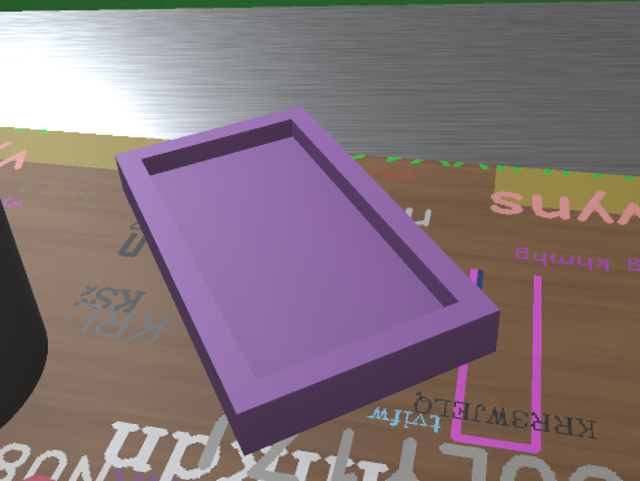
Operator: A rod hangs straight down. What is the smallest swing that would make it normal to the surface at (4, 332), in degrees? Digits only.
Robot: 90
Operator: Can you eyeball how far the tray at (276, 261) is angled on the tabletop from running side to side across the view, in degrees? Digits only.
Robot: 65
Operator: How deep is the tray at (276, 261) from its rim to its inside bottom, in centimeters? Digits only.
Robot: 0.8
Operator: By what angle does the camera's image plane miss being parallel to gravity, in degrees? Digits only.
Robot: 38
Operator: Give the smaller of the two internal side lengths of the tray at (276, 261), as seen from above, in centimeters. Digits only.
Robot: 6.0
